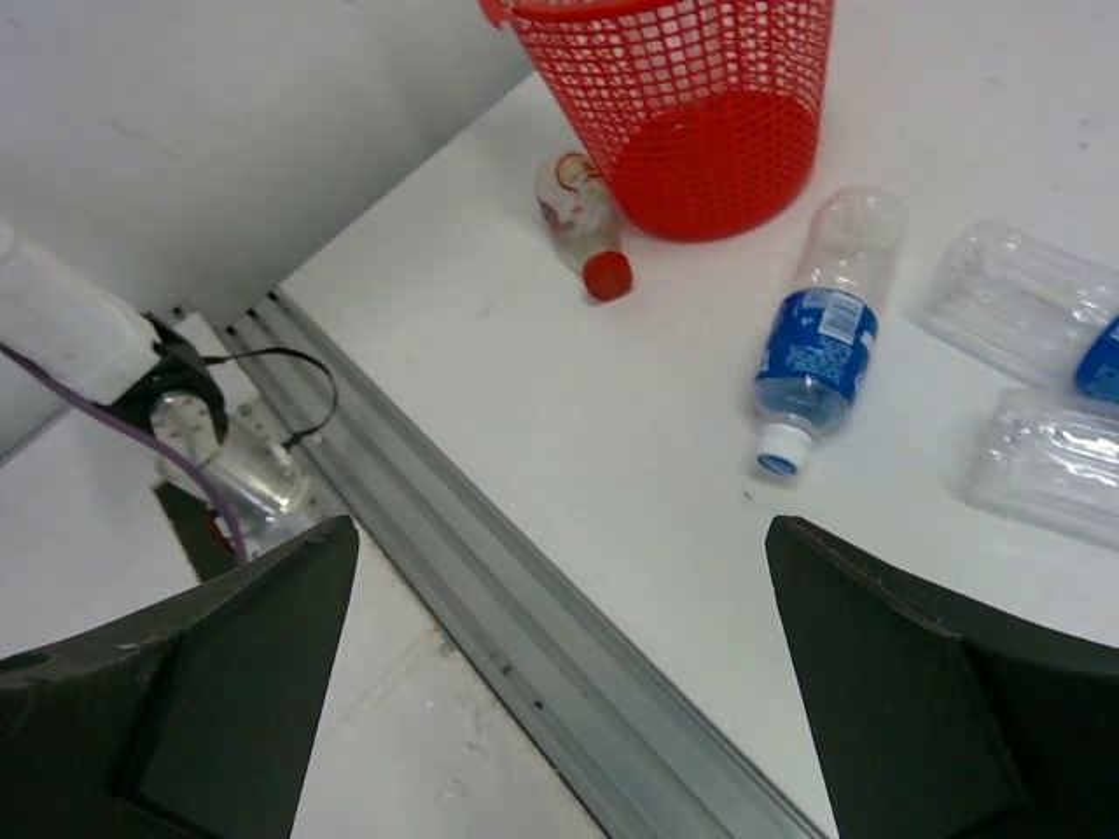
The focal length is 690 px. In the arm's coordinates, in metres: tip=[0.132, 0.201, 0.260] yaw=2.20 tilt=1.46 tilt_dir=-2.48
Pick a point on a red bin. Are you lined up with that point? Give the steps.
Red bin: pixel (689, 97)
Going straight down, the gripper lands at: (733, 749)
Error right in the image ≈ 0.046 m (as if seen from straight overhead; perspective puts the point's pixel left of the landing spot)
Error up in the image ≈ 0.373 m
Image right, in the arm's axes = (cos(yaw), sin(yaw)) = (cos(2.20), sin(2.20)) = (-0.589, 0.808)
Image up, in the arm's axes = (-sin(yaw), cos(yaw)) = (-0.808, -0.589)
Move = error right · image right + error up · image up = 0.046 · (-0.589, 0.808) + 0.373 · (-0.808, -0.589) = (-0.328, -0.183) m
Target = tip + move = (0.132, 0.201) + (-0.328, -0.183) = (-0.196, 0.018) m
Distance to move = √((-0.328)² + (-0.183)²) = 0.376 m
Lined up (within 0.02 m)? 0.376 ≥ 0.02, so no
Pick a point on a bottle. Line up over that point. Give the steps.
Bottle: pixel (826, 327)
Going straight down, the gripper lands at: (733, 749)
Error right in the image ≈ 0.097 m
Error up in the image ≈ 0.221 m
Image right, in the arm's axes = (cos(yaw), sin(yaw)) = (cos(2.20), sin(2.20)) = (-0.589, 0.808)
Image up, in the arm's axes = (-sin(yaw), cos(yaw)) = (-0.808, -0.589)
Move = error right · image right + error up · image up = 0.097 · (-0.589, 0.808) + 0.221 · (-0.808, -0.589) = (-0.236, -0.052) m
Target = tip + move = (0.132, 0.201) + (-0.236, -0.052) = (-0.104, 0.149) m
Distance to move = √((-0.236)² + (-0.052)²) = 0.242 m
Already lined up (within 0.02 m)? 0.242 ≥ 0.02, so no
